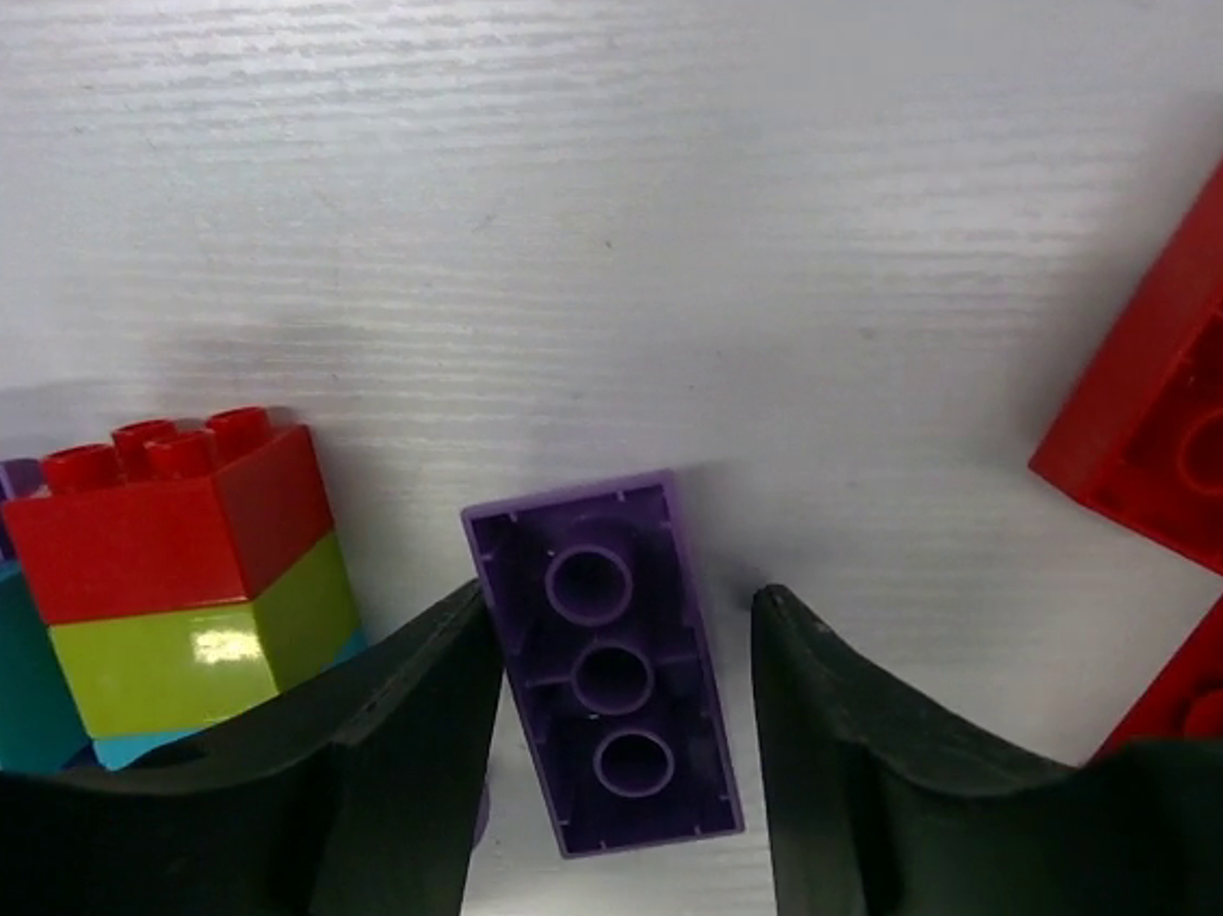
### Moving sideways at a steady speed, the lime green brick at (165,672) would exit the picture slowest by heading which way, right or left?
right

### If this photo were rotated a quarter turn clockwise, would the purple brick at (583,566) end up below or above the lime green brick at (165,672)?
below

